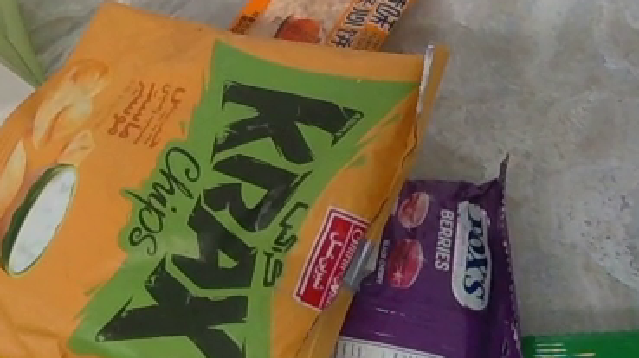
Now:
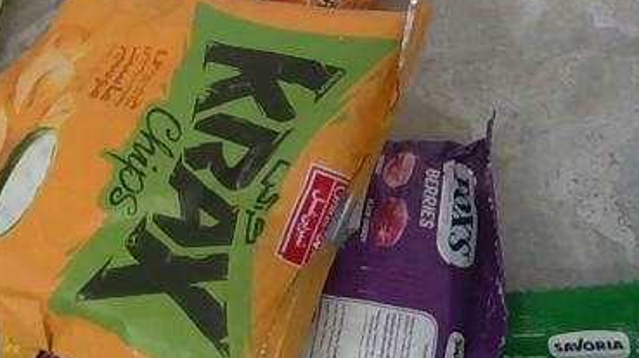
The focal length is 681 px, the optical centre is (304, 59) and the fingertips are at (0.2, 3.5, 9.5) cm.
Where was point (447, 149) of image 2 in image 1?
[461, 189]
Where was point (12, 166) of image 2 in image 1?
[31, 203]
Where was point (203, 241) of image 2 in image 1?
[222, 283]
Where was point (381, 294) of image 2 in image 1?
[397, 337]
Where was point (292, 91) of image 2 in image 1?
[310, 133]
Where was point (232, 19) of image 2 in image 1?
[250, 59]
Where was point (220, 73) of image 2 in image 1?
[239, 113]
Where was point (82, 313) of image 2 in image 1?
[101, 354]
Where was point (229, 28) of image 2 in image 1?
[247, 67]
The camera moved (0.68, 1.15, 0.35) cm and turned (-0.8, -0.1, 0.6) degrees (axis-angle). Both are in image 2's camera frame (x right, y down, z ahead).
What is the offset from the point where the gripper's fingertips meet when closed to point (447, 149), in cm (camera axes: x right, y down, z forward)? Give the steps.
Same point in image 1: (461, 189)
Lens distortion: small
With the camera's turn undone = (461, 189) rotated by (0.8, 0.1, -0.6) degrees = (463, 178)
Disparity in y = 178 - 149 = 29 px
Pixels from centre = 178 - 59 = 119 px
Depth = (focal length * move down - pixels from centre * move ahead) / disparity = (681 * 1.15 - 119 * 0.35) / 29 = (783.15 - 41.65) / 29 = 741.5 / 29 = 25.6 cm
Right of the camera = (x - centre x) * depth / focal length = (447 - 304) * 25.6 / 681 = 5.4 cm
Down from the camera = (y - centre y) * depth / focal length = (149 - 59) * 25.6 / 681 = 3.4 cm
Offset = (right, down, depth) - fingertips = (5.4, 3.4, 25.6) - (0.2, 3.5, 9.5) = (5.2, -0.1, 16.1) cm
Between the fingers? no
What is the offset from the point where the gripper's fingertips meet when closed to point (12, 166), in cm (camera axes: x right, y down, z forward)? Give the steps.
Same point in image 1: (31, 203)
Lens distortion: small
With the camera's turn undone = (31, 203) rotated by (0.8, 0.1, -0.6) degrees = (35, 196)
Disparity in y = 196 - 166 = 30 px
Pixels from centre = 196 - 59 = 137 px
Depth = (focal length * move down - pixels from centre * move ahead) / disparity = (681 * 1.15 - 137 * 0.35) / 30 = (783.15 - 47.95) / 30 = 735.2 / 30 = 24.5 cm
Right of the camera = (x - centre x) * depth / focal length = (12 - 304) * 24.5 / 681 = -10.5 cm
Down from the camera = (y - centre y) * depth / focal length = (166 - 59) * 24.5 / 681 = 3.8 cm
Offset = (right, down, depth) - fingertips = (-10.5, 3.8, 24.5) - (0.2, 3.5, 9.5) = (-10.7, 0.3, 15.0) cm
Between the fingers? no
